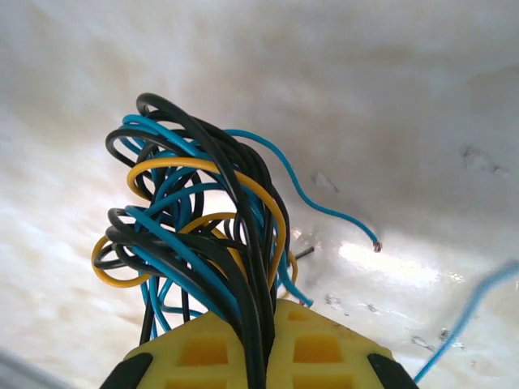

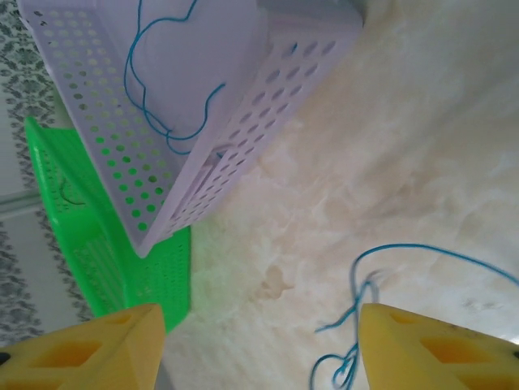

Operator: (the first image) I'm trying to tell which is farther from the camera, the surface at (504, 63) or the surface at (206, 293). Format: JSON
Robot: {"estimate": "surface at (504, 63)"}
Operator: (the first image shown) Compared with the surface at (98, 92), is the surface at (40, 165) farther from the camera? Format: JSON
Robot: {"estimate": true}
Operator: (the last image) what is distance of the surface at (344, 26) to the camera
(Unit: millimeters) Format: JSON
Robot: {"estimate_mm": 150}
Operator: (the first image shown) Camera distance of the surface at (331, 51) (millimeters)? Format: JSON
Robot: {"estimate_mm": 109}
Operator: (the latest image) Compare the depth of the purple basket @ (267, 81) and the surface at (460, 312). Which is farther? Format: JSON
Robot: {"estimate": "surface at (460, 312)"}
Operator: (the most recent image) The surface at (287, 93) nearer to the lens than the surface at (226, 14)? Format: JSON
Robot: {"estimate": true}
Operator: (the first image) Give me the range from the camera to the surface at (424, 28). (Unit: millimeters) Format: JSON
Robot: {"estimate_mm": 99}
